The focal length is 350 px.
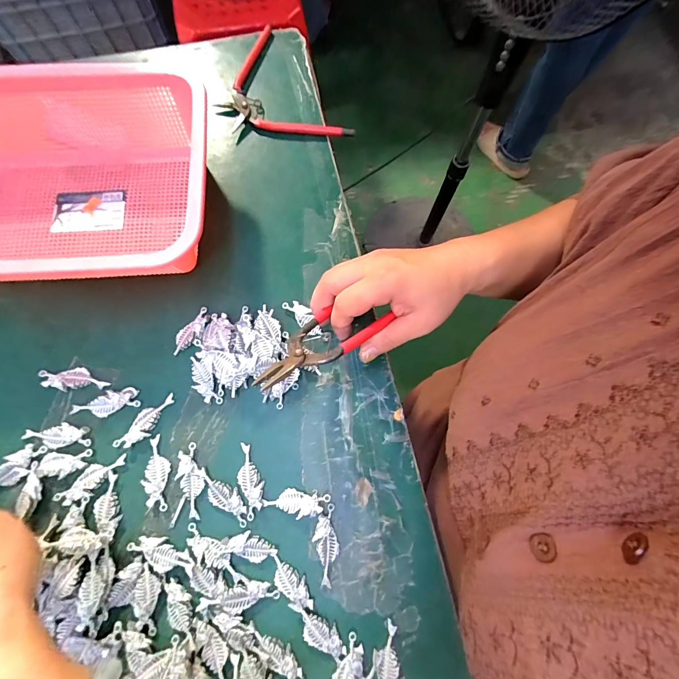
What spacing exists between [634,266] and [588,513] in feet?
0.438

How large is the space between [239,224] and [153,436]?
211 mm

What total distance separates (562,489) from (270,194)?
33.7 cm

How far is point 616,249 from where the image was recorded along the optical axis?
20.8 cm

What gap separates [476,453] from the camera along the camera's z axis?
0.245 meters

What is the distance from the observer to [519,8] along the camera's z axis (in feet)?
1.527

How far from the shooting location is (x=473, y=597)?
21.1cm

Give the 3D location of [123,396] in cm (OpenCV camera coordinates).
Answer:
(-18.4, 4.9, 30.0)

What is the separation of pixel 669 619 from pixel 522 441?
3.71 inches

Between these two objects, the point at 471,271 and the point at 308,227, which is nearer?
the point at 471,271

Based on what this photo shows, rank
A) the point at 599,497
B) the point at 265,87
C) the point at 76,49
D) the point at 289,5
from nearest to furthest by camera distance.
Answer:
the point at 599,497 < the point at 265,87 < the point at 289,5 < the point at 76,49

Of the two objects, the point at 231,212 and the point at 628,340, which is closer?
the point at 628,340

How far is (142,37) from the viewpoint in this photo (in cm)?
115.0

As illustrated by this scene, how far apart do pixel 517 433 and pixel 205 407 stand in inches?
9.51

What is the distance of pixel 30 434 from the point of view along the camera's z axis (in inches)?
11.57

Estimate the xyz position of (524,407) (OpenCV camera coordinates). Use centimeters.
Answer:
(11.6, 4.2, 22.0)

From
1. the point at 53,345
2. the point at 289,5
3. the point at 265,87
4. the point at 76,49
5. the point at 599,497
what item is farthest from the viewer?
the point at 76,49

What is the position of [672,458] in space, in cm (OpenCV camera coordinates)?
(15.0, 5.3, 15.8)

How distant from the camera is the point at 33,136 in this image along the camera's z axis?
0.338 metres

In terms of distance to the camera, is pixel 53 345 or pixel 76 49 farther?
pixel 76 49

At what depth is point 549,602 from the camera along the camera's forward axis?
0.173m

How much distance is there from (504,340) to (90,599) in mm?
354

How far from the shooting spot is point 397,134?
4.549ft
